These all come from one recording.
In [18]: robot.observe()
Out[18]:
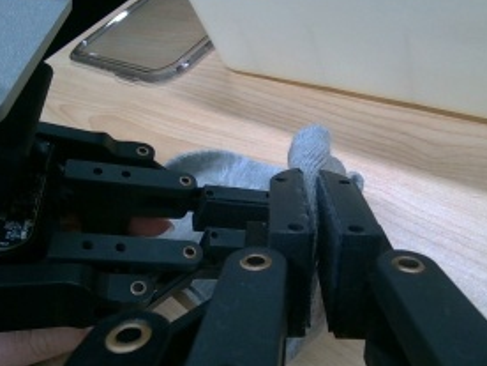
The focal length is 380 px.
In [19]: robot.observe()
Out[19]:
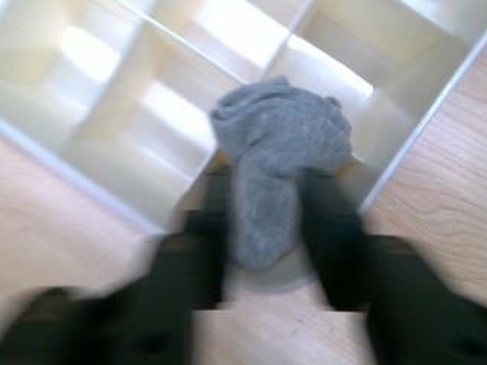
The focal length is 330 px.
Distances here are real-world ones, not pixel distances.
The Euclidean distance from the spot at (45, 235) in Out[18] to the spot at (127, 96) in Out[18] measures 23.6 cm.
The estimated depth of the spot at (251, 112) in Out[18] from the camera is 26.0 cm.
